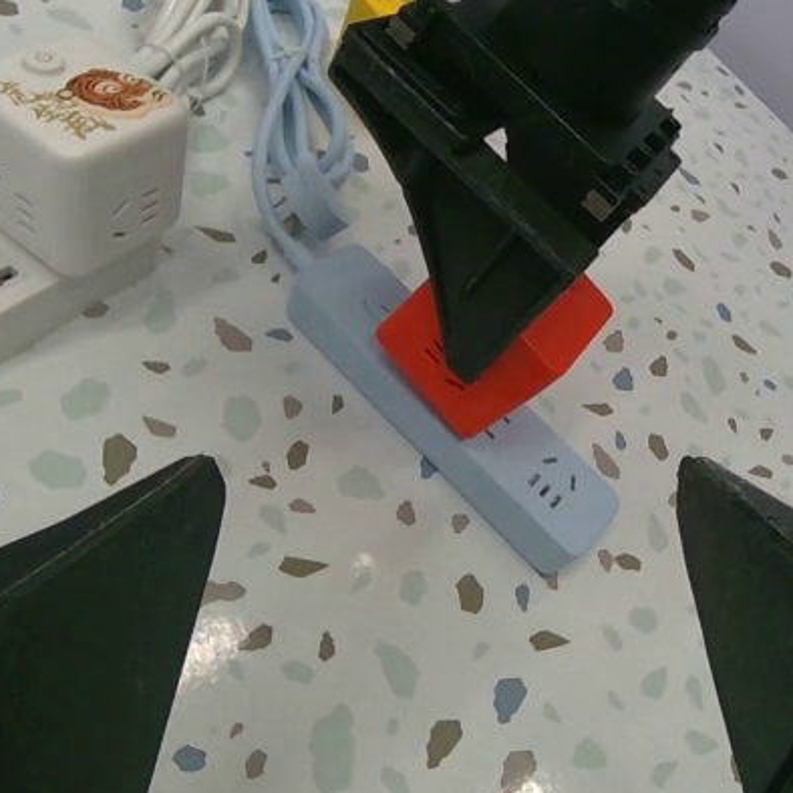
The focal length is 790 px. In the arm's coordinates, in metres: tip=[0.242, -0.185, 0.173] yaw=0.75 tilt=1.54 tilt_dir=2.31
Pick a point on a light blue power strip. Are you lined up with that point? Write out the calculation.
Light blue power strip: pixel (550, 506)
Where the gripper would land if lowered straight down: (267, 703)
Gap right in the image ≈ 0.099 m
Gap up in the image ≈ 0.083 m
Image right, in the arm's axes = (cos(yaw), sin(yaw)) = (cos(0.75), sin(0.75)) = (0.732, 0.682)
Image up, in the arm's axes = (-sin(yaw), cos(yaw)) = (-0.682, 0.732)
Move = gap right × image right + gap up × image up = 0.099 × (0.732, 0.682) + 0.083 × (-0.682, 0.732) = (0.016, 0.128) m
New position = tip + move = (0.242, -0.185) + (0.016, 0.128) = (0.258, -0.057) m
Length of the move = √(0.016² + 0.128²) = 0.129 m
Lined up (within 0.02 m)? 0.129 ≥ 0.02, so no
